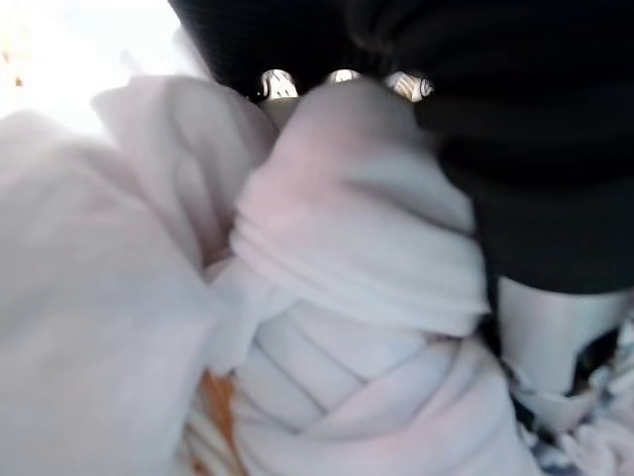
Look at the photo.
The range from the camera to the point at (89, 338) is 7.6cm.
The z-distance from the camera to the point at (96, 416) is 7.4cm.
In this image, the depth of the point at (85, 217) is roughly 8.6cm.
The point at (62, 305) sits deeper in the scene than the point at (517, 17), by 2.5cm.
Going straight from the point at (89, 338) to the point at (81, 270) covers 1.8cm.
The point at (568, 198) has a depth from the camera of 6.3cm.
